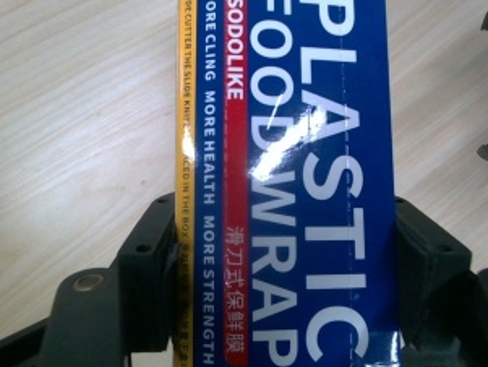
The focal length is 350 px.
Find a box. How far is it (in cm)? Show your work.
Pixel: (286, 216)
Edges: (177, 194), (393, 194)
Span in pixels = 393 - 177 = 216 px
Physical span ≈ 5.3 cm
Distance = focal length · physical span / span in pixels = 350 · 5.3 / 216 = 8.6 cm
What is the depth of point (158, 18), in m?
0.242
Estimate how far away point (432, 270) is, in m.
0.072
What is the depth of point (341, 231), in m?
0.085
